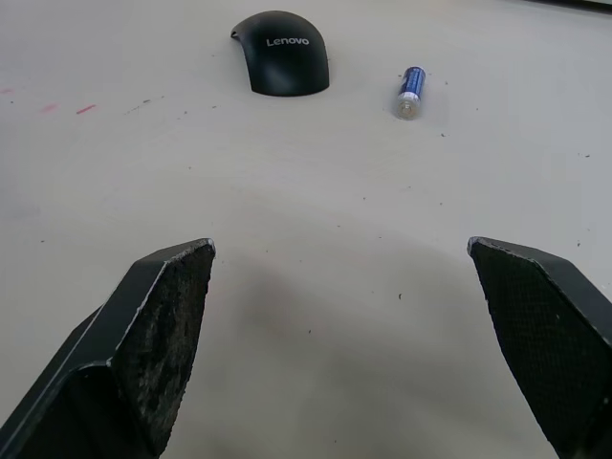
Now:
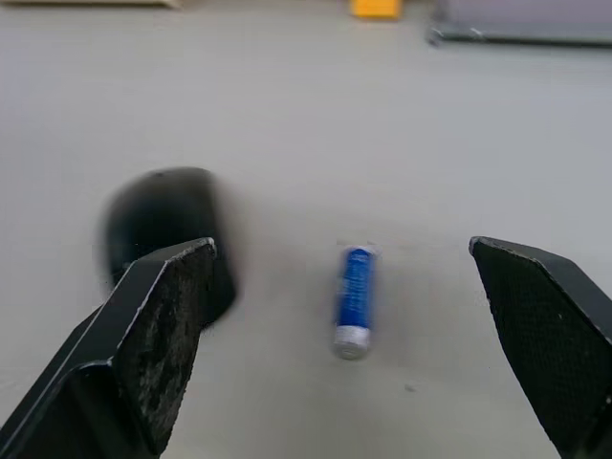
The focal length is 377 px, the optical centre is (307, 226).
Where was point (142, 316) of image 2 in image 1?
on the gripper
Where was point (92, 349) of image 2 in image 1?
on the gripper
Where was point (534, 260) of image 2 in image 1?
on the gripper
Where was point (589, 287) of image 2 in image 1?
on the gripper
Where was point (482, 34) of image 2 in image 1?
out of view
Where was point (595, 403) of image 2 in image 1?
on the gripper
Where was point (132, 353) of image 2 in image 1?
on the gripper
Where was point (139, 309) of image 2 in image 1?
on the gripper
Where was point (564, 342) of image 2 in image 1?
on the gripper
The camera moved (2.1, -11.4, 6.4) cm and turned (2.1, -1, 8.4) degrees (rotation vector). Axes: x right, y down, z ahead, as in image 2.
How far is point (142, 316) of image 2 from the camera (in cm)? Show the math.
Match in image 1: it moves with the camera, so can't triangulate
Estimated depth: about 6.2 cm
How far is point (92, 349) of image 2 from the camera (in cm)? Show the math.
Match in image 1: it moves with the camera, so can't triangulate
Estimated depth: about 5.5 cm
